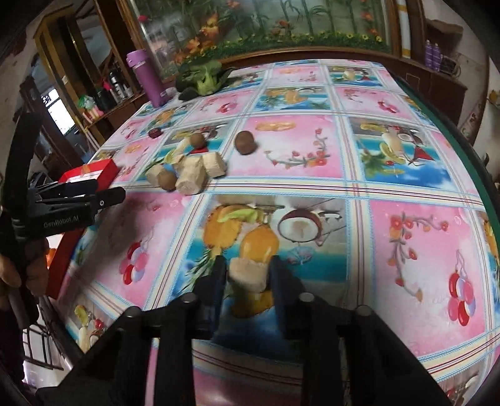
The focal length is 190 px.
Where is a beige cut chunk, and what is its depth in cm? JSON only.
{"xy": [247, 278], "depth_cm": 10.6}
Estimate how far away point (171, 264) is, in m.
0.146
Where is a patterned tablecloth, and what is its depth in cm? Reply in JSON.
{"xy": [406, 250], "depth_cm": 10.3}
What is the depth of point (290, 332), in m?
0.062
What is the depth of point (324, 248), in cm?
12.5
